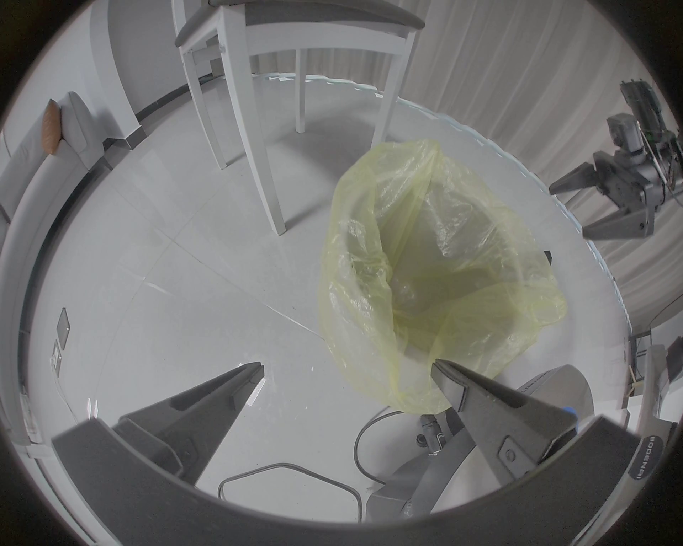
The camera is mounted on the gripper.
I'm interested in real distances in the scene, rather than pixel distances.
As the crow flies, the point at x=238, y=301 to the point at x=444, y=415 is 507 mm.
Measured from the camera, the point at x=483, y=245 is 191 mm away.
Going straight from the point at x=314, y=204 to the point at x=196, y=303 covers 376 mm.
